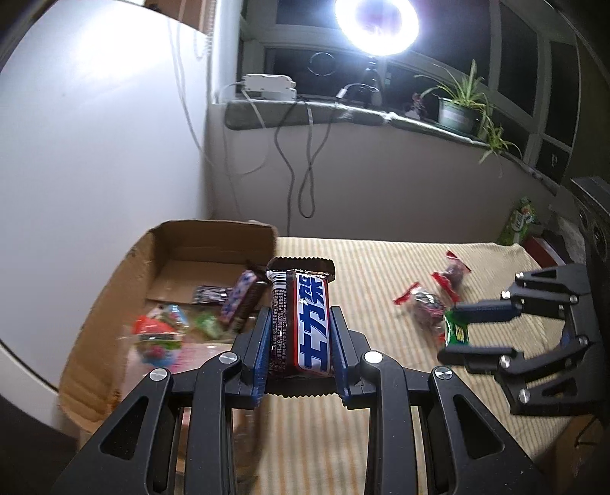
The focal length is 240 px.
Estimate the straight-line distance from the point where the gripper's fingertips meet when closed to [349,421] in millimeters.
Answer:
125

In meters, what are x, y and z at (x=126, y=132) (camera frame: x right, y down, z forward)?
(-0.232, -0.161, 0.217)

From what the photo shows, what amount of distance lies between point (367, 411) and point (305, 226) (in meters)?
0.592

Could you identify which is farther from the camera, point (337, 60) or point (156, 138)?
point (337, 60)

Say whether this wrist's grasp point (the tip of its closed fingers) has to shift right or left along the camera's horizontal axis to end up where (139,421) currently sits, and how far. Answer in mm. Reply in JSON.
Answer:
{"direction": "left", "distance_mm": 50}

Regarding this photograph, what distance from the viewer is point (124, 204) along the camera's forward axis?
248 mm

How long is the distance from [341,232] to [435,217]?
1.138 feet

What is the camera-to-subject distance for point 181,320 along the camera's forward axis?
8.37 inches

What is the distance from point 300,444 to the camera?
0.475 feet

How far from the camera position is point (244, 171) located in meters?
0.613

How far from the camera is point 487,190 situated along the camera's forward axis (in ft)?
2.117

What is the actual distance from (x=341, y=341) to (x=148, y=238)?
27.3cm

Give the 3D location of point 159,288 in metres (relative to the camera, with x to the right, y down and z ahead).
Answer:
(-0.177, 0.045, 0.254)

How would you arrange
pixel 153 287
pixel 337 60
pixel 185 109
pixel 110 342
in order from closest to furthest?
1. pixel 110 342
2. pixel 153 287
3. pixel 185 109
4. pixel 337 60

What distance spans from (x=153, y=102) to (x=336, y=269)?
38.9 centimetres

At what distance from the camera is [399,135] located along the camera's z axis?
551 millimetres

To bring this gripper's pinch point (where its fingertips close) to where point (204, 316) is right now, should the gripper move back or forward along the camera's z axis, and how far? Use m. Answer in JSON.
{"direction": "forward", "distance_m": 0.101}

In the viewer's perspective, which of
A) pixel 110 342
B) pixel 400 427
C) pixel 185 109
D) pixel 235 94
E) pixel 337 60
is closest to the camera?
pixel 400 427

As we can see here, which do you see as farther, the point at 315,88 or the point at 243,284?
the point at 315,88

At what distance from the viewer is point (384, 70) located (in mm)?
973

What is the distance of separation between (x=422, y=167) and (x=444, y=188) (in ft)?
0.406

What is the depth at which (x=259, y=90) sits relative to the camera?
1.732 feet

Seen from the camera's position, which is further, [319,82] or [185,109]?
[319,82]

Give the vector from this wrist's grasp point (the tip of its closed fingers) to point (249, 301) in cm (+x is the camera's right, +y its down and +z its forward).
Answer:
(-4.8, 1.2, 8.5)

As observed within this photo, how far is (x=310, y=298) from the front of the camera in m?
0.116

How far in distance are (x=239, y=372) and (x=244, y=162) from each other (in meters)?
0.611

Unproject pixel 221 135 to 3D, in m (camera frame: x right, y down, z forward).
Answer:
(-0.208, -0.310, 0.540)
